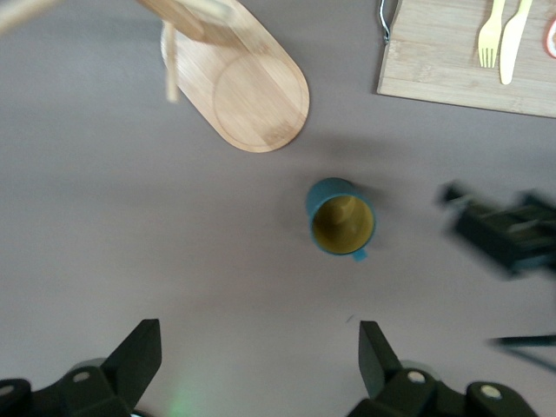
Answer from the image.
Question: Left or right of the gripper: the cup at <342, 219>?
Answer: Right, judging by the image.

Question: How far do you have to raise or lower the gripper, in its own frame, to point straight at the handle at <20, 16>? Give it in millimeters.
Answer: Shift 176 mm up.

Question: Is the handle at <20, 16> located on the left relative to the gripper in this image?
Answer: Yes

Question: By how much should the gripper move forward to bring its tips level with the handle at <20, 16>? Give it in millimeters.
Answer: That'd be 54 mm.

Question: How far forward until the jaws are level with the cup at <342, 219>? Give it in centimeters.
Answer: 33.6 cm or so.

